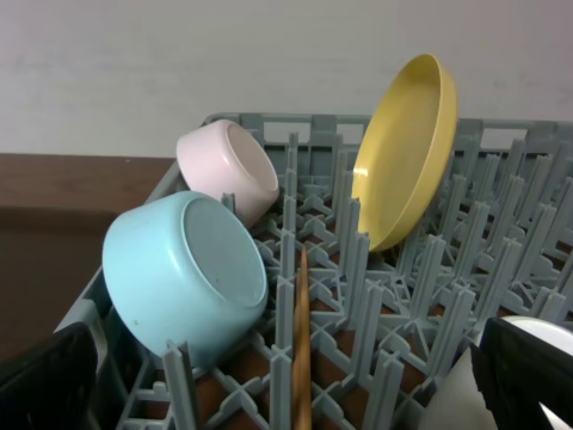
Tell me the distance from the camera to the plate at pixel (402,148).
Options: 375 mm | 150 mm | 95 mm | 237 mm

375 mm

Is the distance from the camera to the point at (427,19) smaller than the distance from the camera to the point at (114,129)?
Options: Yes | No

Yes

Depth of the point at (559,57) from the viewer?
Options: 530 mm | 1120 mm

530 mm

